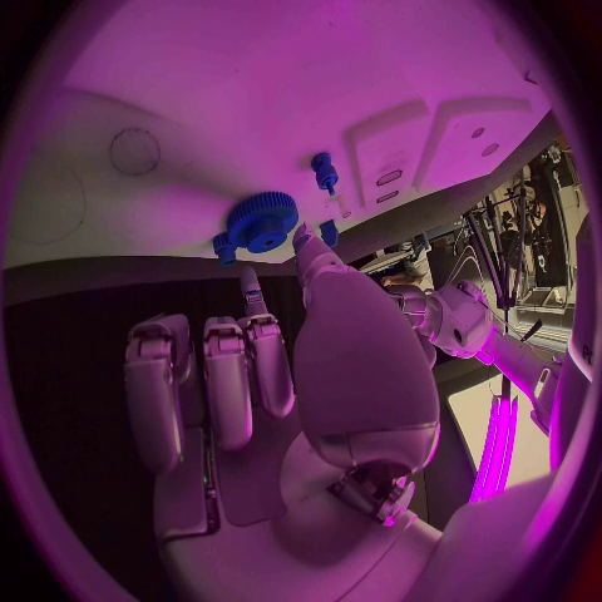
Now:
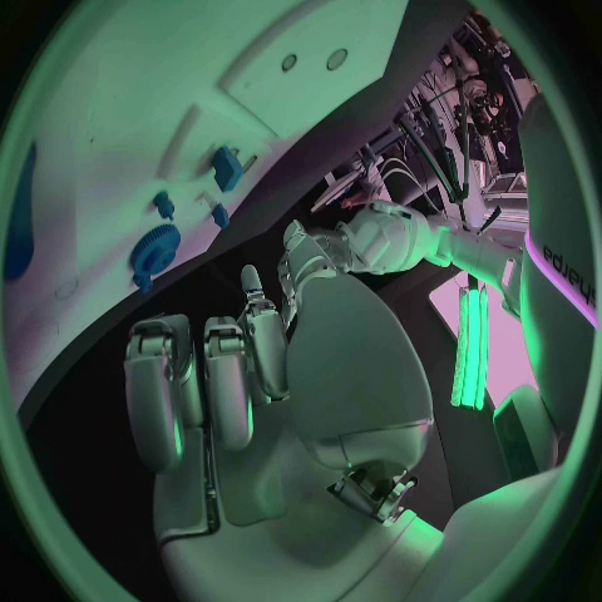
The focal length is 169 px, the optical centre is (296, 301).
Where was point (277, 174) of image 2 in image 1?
[374, 225]
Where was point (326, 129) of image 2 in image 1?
[429, 202]
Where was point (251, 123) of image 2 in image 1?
[420, 159]
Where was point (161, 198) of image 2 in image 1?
[323, 161]
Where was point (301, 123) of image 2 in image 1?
[431, 186]
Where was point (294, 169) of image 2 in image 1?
[385, 227]
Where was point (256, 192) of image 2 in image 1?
[352, 232]
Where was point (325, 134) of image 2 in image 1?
[425, 206]
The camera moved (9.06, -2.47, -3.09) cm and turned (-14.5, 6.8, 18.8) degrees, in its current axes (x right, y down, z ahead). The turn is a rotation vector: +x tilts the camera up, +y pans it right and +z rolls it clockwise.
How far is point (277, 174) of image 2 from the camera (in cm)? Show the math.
Same point in image 1: (374, 225)
Lens distortion: too large to triangulate
Depth by eye ≈ 27.5 cm
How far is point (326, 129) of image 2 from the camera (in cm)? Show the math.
Same point in image 1: (429, 202)
Lens distortion: too large to triangulate
Depth by eye ≈ 22.3 cm
